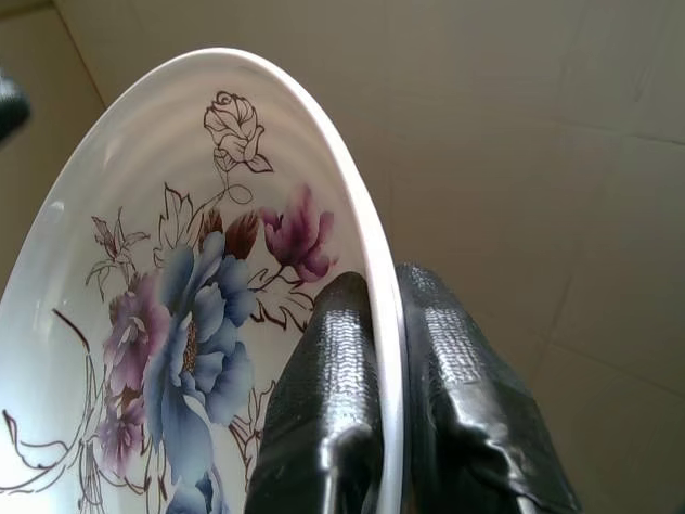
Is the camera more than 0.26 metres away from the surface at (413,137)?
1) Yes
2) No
1
